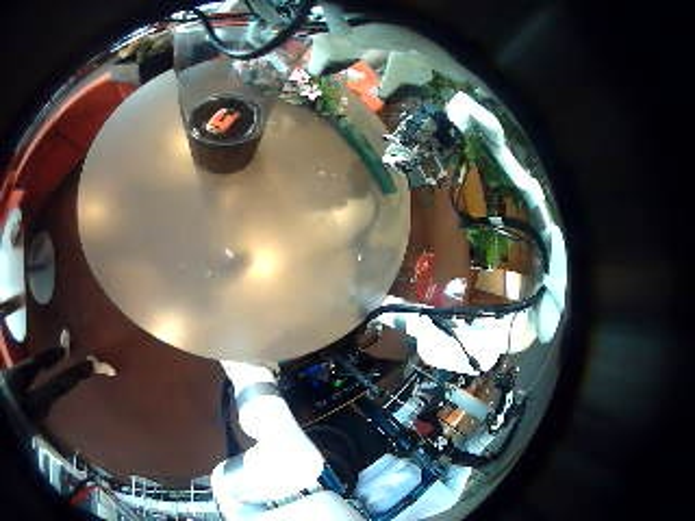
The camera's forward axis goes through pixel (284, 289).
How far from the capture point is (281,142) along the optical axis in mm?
258

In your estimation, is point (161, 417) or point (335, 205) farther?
point (161, 417)

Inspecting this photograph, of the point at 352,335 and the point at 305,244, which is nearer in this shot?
the point at 305,244

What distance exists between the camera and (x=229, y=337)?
300 millimetres

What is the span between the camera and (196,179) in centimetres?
22.5

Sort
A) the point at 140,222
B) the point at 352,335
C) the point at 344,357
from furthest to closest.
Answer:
1. the point at 352,335
2. the point at 344,357
3. the point at 140,222

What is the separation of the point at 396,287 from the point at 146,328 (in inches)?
83.56

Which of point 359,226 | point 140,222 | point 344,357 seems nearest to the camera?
point 140,222

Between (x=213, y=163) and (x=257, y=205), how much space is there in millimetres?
103

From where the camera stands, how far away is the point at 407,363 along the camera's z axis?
7.414 ft

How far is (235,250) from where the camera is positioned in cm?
27.5

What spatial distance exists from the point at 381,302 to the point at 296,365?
12.81 inches

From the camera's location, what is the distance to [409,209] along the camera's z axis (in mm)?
425

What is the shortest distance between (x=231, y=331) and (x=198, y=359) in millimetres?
927

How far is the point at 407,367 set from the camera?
230.8 cm

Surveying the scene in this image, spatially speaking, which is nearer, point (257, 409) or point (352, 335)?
point (257, 409)

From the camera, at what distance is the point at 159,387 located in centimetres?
90.1

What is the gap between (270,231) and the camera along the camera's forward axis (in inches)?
11.41

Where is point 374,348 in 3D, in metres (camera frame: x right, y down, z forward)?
(1.125, 0.716, 1.735)

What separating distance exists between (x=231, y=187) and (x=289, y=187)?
0.112m

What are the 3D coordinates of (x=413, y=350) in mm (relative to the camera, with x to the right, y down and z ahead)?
(2288, 1062, 2216)

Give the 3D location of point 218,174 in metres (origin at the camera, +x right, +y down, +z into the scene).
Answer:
(-0.110, -0.200, 0.235)

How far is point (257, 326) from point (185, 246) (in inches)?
7.82
